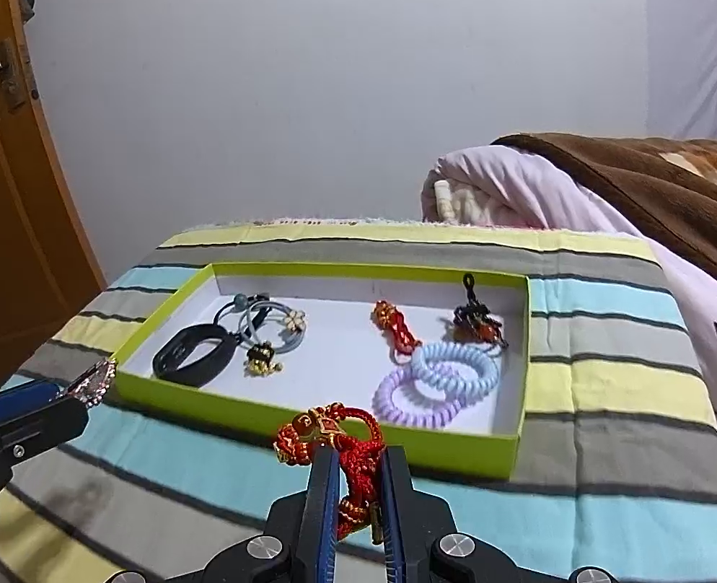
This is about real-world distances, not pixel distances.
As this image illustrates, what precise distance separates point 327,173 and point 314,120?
0.575 ft

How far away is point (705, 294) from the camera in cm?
35.7

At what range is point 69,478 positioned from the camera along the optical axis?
0.233 metres

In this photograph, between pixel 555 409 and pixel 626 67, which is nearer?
pixel 555 409

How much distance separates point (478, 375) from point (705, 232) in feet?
1.520

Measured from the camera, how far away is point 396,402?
257 millimetres

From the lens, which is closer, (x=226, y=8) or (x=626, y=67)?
(x=226, y=8)

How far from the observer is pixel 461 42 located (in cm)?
121.4

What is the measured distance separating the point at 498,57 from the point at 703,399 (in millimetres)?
1349

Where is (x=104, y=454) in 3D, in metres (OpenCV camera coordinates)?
(-0.173, 0.105, 0.251)

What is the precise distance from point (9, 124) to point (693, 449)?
127.0cm

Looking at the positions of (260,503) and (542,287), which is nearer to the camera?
(260,503)

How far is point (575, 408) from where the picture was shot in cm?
23.1

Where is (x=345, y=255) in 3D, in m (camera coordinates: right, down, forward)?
(-0.012, -0.035, 0.431)

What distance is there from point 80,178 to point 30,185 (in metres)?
0.364

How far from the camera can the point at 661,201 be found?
20.14 inches

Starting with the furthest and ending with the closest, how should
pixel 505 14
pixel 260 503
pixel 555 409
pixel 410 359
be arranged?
pixel 505 14 > pixel 410 359 > pixel 555 409 > pixel 260 503

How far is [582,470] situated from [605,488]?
1.6 cm

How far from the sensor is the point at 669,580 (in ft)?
0.433

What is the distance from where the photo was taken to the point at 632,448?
196 millimetres

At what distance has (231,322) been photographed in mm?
361

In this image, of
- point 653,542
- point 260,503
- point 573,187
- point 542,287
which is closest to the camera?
point 653,542

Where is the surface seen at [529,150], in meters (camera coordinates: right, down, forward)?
(0.275, -0.236, 0.665)
